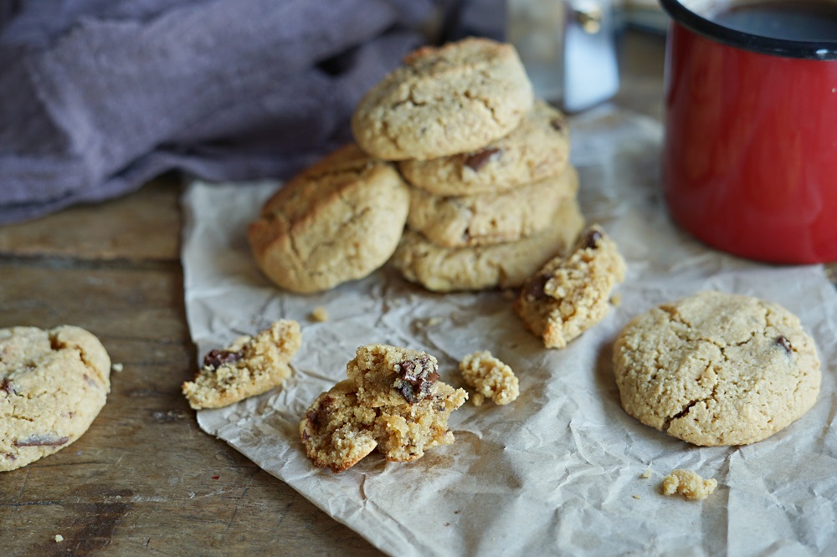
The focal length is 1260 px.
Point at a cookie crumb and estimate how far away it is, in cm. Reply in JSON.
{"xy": [490, 377], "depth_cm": 40.4}
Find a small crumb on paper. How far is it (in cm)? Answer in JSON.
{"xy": [688, 484], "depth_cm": 36.8}
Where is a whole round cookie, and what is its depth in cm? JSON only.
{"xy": [717, 368], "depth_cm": 39.3}
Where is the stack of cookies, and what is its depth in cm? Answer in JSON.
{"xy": [473, 166], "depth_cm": 43.1}
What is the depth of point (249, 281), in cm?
46.8
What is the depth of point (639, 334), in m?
0.412
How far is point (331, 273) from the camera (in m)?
0.445
